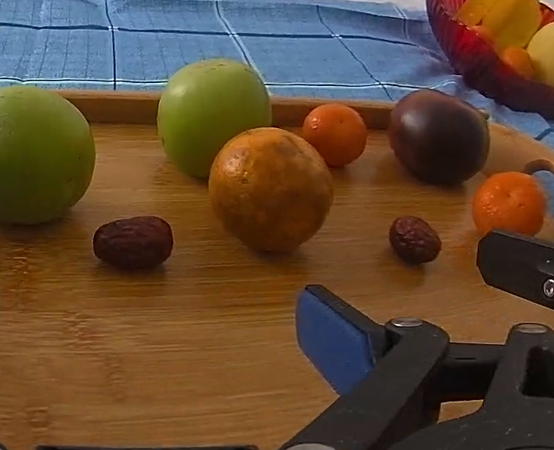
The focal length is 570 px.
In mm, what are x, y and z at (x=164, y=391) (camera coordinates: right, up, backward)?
(-36, -57, -187)

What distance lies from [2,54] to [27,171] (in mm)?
237

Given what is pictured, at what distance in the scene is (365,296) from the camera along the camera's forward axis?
0.25m

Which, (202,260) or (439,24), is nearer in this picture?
(202,260)

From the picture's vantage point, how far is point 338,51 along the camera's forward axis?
20.53 inches

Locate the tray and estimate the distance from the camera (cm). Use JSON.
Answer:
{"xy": [188, 345], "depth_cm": 20.5}

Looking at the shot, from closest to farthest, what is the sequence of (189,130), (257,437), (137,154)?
(257,437) < (189,130) < (137,154)

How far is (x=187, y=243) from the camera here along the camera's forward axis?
0.25 m

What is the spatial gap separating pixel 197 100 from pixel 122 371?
139 millimetres

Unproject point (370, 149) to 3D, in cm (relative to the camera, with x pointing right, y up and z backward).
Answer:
(5.9, 4.6, -35.5)

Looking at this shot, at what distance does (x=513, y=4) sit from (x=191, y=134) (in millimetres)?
426

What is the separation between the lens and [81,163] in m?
0.23

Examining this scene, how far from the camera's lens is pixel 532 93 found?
0.49 m

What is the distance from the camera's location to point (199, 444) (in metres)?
0.17

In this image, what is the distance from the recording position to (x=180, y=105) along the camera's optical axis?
0.27 metres

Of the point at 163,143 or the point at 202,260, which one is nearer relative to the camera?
the point at 202,260

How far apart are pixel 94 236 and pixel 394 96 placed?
12.57 inches

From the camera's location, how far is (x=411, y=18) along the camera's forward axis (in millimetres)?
624
